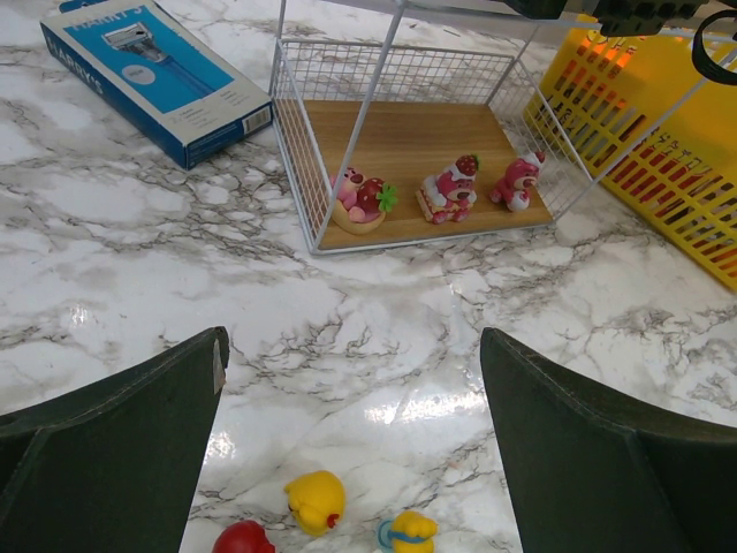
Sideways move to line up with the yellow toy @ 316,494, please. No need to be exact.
3 cm to the left.
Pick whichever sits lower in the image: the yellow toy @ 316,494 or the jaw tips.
The yellow toy @ 316,494.
